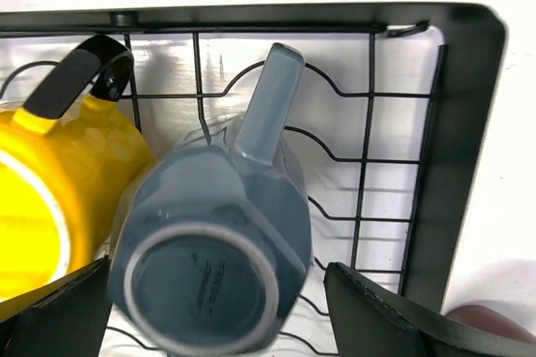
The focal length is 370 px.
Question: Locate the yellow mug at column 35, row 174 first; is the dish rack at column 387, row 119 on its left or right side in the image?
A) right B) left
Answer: A

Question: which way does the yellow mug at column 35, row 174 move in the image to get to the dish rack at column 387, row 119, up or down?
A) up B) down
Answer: A

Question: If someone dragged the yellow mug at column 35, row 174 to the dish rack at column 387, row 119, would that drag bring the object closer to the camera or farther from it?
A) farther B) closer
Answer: A

